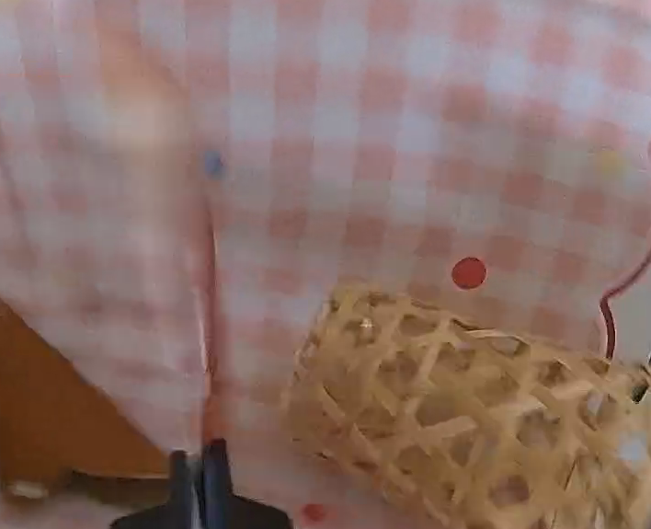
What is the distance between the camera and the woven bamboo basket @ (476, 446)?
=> 6.8 in
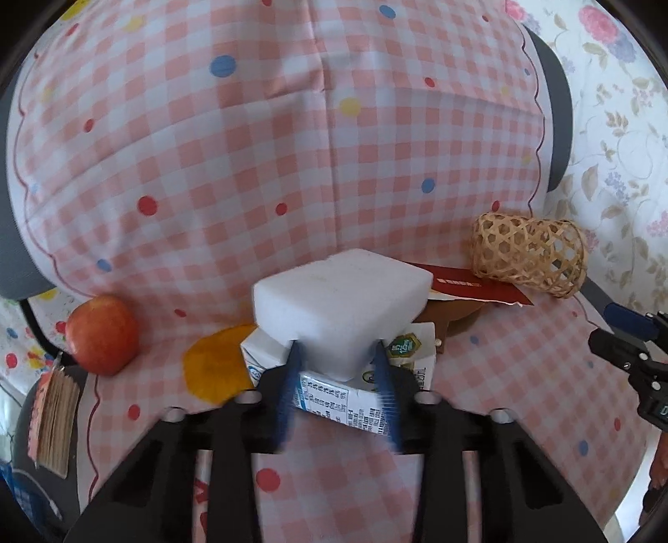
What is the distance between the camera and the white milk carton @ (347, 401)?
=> 4.7 in
